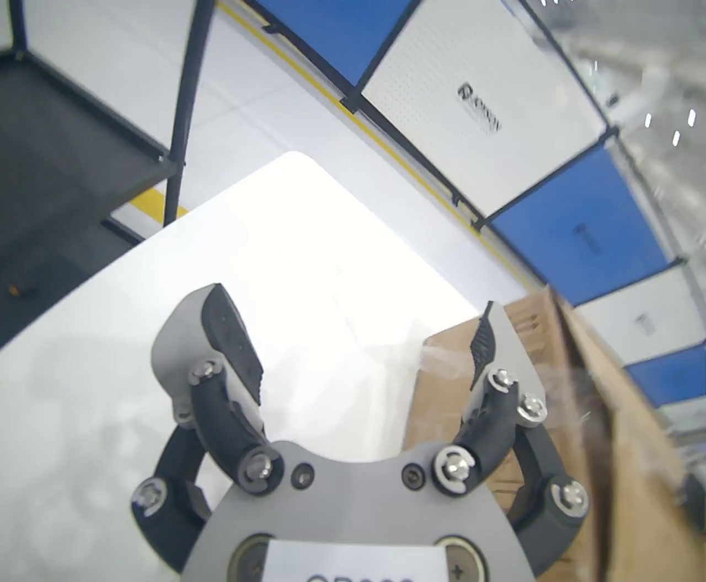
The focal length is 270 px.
Which is the closer of the two, the spot at pixel (x=443, y=169) or the spot at pixel (x=313, y=118)? -> spot at pixel (x=313, y=118)
Find the depth of the spot at pixel (x=470, y=276). (Unit: feet) -> 6.3
Give the depth of the spot at pixel (x=614, y=237) relative to the camera. (Unit: feet) -> 7.0
What is the depth value of the spot at pixel (x=174, y=83)? (Unit: feet) -> 3.4
For this image, is the camera closer to the spot at pixel (x=387, y=209) or not, when compared with the spot at pixel (x=155, y=429)? True or false? -> false
Find the real distance, not the image one, between the spot at pixel (x=614, y=237) and the spot at pixel (x=155, y=429). (Unit: feet) -> 10.2
